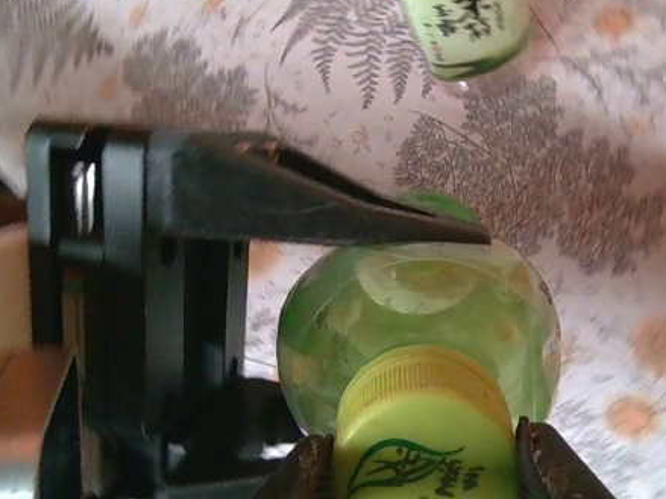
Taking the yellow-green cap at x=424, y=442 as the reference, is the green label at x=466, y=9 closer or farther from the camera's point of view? farther
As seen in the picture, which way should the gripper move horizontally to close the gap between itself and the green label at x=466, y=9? right
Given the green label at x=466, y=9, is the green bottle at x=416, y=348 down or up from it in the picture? down
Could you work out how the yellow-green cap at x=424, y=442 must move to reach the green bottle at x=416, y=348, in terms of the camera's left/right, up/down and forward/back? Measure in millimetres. left 1 millimetre, then up 12 millimetres, then forward 13 millimetres
